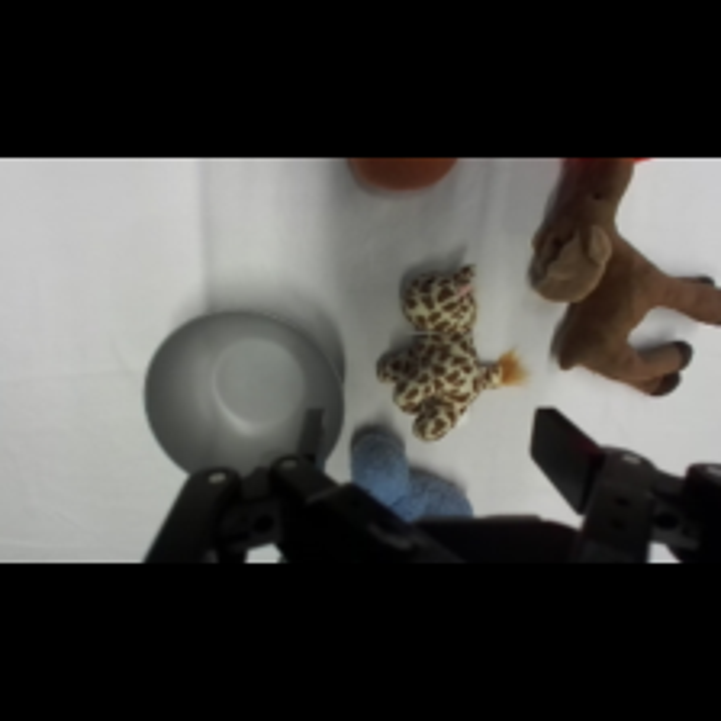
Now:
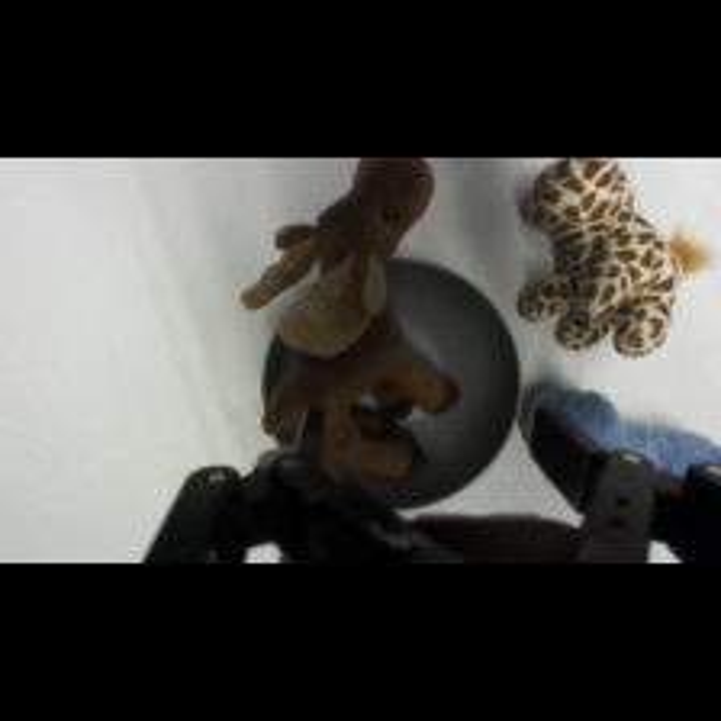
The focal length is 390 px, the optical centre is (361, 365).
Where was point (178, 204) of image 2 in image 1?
[120, 187]
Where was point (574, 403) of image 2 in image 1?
[377, 454]
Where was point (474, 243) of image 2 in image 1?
[358, 306]
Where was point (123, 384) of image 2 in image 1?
[37, 318]
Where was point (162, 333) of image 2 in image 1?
[81, 288]
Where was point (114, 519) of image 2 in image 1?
[6, 420]
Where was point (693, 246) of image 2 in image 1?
[518, 365]
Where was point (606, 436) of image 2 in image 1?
[385, 484]
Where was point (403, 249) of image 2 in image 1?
[301, 291]
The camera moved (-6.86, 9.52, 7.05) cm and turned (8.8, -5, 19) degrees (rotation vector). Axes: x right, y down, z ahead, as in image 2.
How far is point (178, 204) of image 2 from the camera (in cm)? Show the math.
Match in image 1: (120, 187)
Lens distortion: small
Without the rotation = (120, 187) rotated by (-8.8, 5, -19) degrees = (142, 334)
Shift in y = 334 - 204 = 130 px
Pixels from centre = 334 - 365 = -31 px
Depth = (focal length · move down - pixels from centre · move ahead) / shift = (390 · 9.52 - (-31) · 7.05) / 130 = (3712.8 - (-218.55)) / 130 = 3931.35 / 130 = 30.2 cm
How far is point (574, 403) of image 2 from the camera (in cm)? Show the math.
Match in image 1: (377, 454)
Lens distortion: small
Without the rotation = (377, 454) rotated by (-8.8, 5, -19) degrees = (452, 503)
Shift in x = 452 - 574 = -122 px
Pixels from centre = 452 - 361 = 91 px
Depth = (focal length · move right - pixels from centre · move ahead) / shift = (390 · (-6.86) - 91 · 7.05) / (-122) = (-2675.4 - 641.55) / (-122) = -3316.95 / (-122) = 27.2 cm
